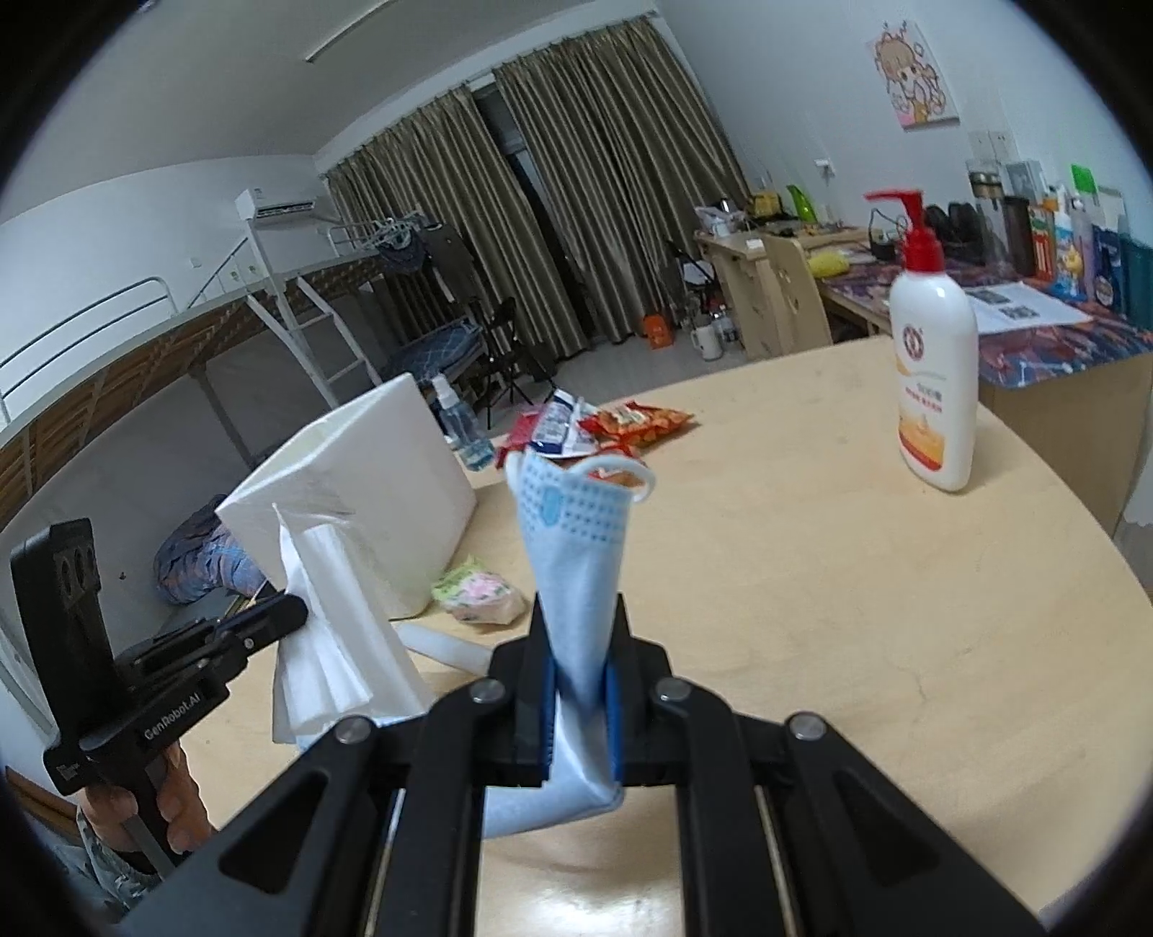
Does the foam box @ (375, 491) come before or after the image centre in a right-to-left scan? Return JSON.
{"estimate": "after"}

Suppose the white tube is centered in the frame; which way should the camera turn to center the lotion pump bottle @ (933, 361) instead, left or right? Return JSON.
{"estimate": "right"}

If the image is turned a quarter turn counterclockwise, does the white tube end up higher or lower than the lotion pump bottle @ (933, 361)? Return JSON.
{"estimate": "lower"}

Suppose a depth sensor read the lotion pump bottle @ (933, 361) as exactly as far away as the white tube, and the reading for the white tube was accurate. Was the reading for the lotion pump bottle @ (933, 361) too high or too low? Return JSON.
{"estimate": "too high"}

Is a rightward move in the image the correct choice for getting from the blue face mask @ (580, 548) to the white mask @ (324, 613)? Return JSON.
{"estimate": "no"}

